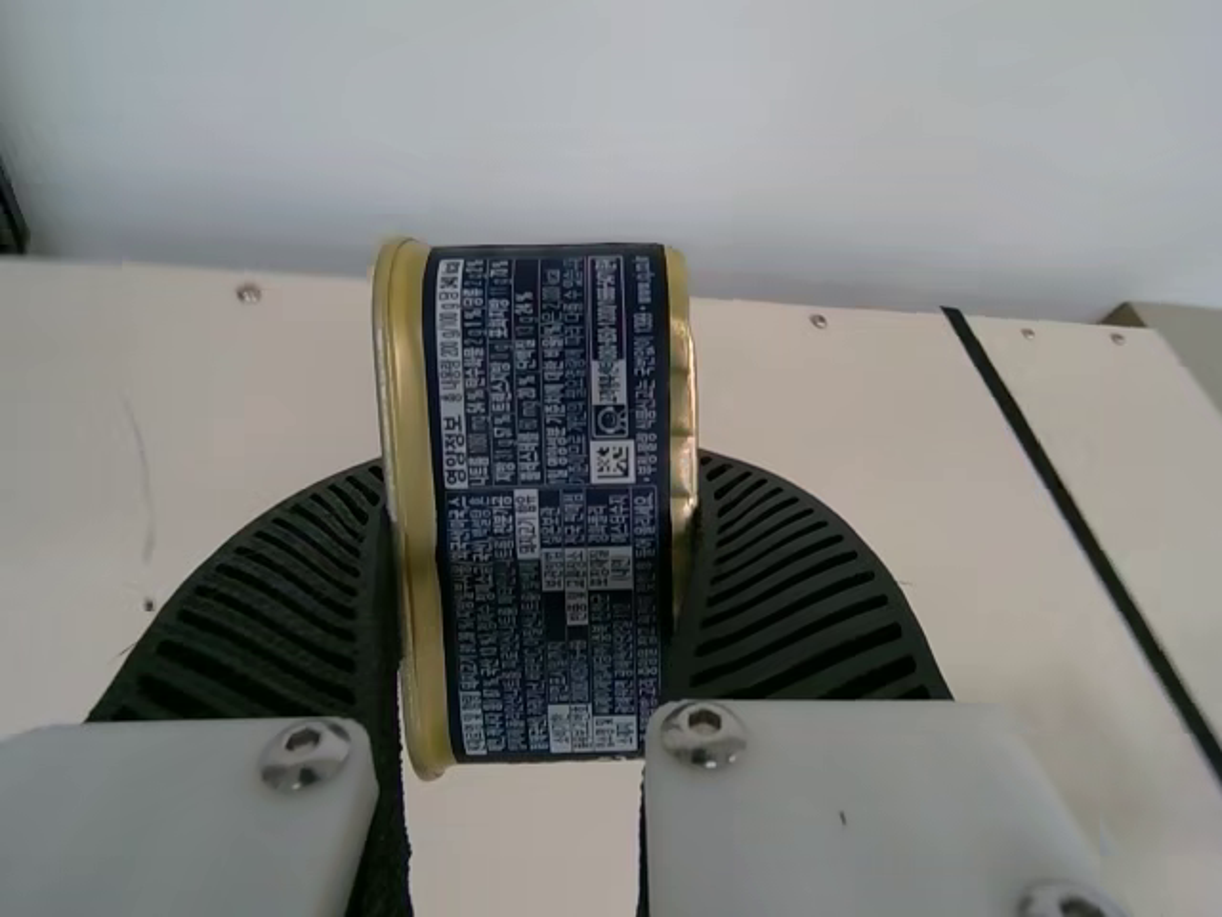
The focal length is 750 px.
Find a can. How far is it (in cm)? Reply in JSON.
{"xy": [537, 363], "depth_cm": 11.0}
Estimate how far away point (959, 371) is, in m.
0.654
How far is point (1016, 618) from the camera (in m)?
0.524
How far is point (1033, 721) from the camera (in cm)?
48.2
